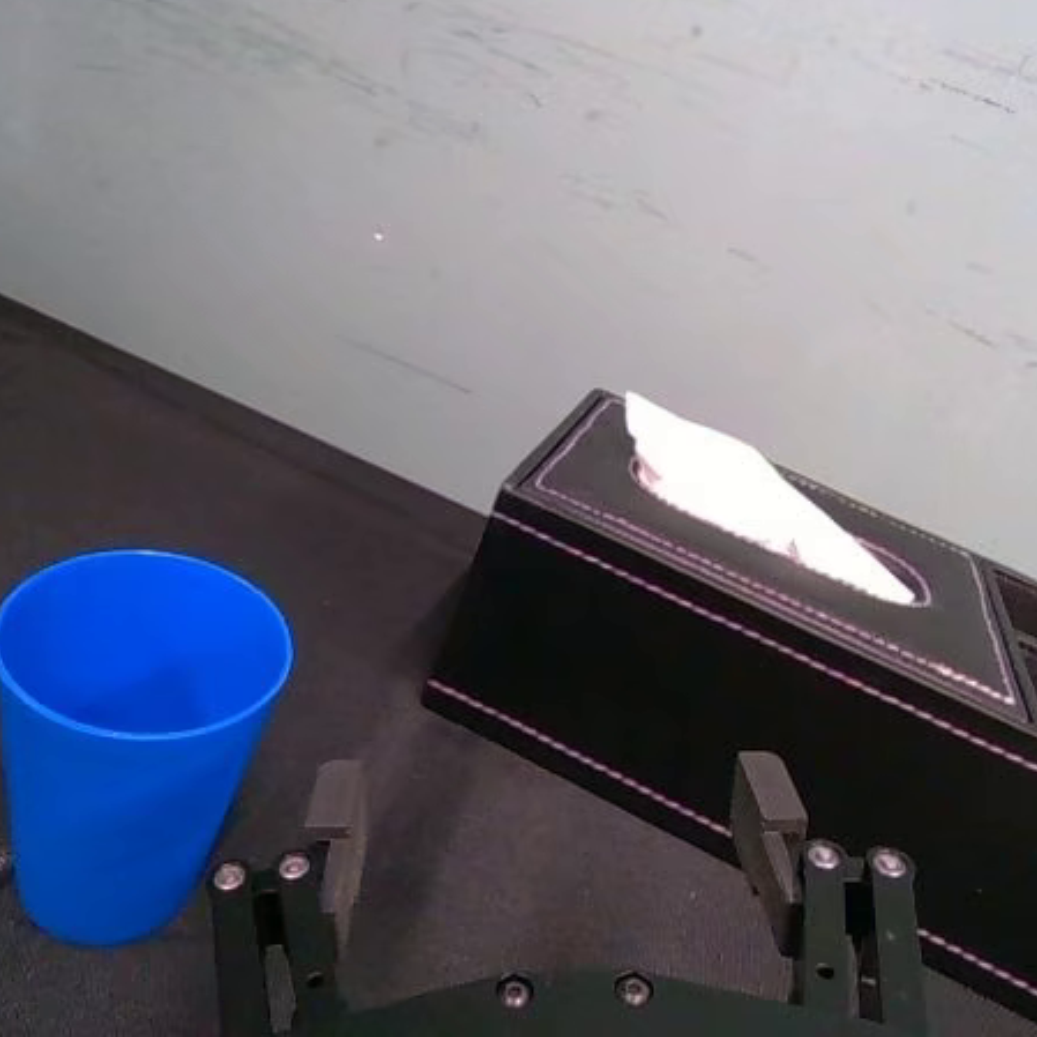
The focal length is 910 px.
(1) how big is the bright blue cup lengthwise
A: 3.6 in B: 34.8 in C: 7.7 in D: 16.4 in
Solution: A: 3.6 in
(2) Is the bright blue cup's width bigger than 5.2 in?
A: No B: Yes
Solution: A: No
